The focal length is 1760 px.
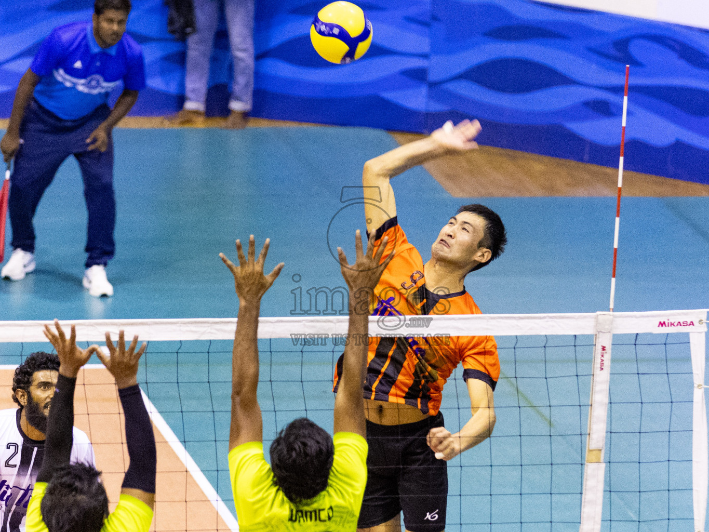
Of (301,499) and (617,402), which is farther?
(617,402)

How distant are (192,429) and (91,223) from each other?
438cm

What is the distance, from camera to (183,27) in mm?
26430

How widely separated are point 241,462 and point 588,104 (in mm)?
19050

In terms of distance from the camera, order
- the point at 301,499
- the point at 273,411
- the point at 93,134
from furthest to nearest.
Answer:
the point at 93,134 → the point at 273,411 → the point at 301,499

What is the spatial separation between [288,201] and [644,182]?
555cm

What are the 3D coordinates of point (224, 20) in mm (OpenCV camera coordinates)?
(-2021, -3806, 27363)

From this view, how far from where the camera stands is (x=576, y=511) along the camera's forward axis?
1120 centimetres

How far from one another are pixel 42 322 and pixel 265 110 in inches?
806

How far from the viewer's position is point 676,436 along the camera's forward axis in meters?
13.0

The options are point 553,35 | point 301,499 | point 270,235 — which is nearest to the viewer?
point 301,499

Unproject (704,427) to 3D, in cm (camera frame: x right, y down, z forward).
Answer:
(178, 82, 895)

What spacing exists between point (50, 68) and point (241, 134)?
434 inches

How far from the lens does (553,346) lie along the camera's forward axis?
1346 centimetres

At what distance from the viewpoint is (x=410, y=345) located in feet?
28.7

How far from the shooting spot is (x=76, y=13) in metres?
26.1

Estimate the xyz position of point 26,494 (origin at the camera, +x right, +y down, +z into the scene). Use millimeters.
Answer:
(-1584, 1104, 8522)

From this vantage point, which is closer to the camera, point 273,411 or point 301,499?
point 301,499

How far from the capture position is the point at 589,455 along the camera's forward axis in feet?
28.3

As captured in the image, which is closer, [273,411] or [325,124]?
[273,411]

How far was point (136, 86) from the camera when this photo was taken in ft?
53.4

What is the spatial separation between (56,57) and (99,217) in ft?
5.77

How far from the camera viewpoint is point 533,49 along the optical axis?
25306 millimetres
